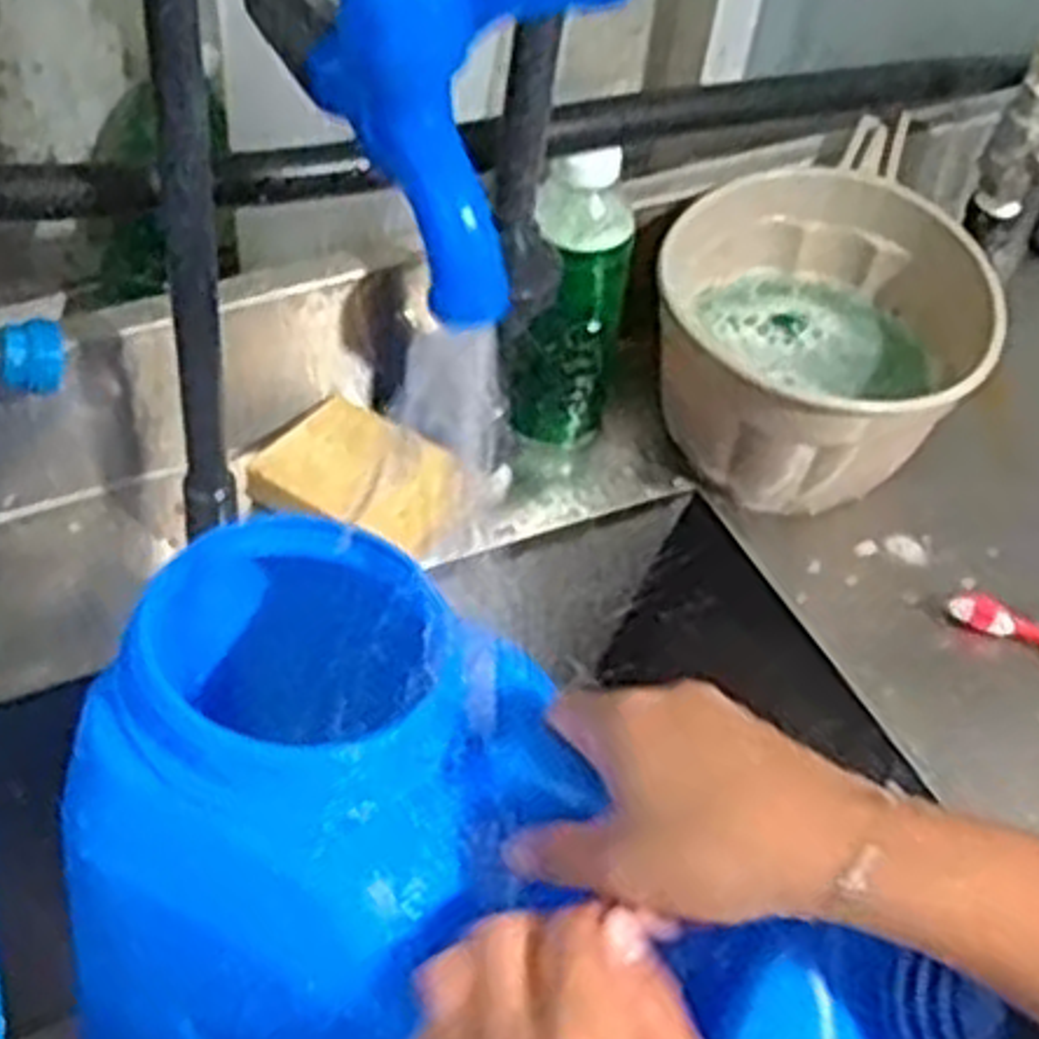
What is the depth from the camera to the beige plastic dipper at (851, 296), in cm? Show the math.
Opposite edges: (866, 125), (866, 496)
Physical size across the view ≈ 20.2 cm
Apparent size = 496 - 125 = 371 px
Focal length ≈ 1380 px
Distance from the camera = focal length · physical size / apparent size = 1380 · 20.2 / 371 = 75.1 cm
